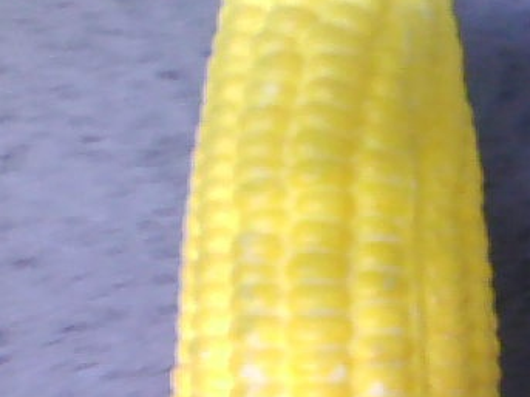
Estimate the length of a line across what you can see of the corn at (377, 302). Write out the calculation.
Physical size ~ 4.3 cm
Endpoints: (180, 306), (493, 300)
Apparent size = sqrt((493 - 180)**2 + (306 - 300)**2) = 313 px
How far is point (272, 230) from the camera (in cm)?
9.1
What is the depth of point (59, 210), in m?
0.16
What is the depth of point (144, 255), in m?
0.16
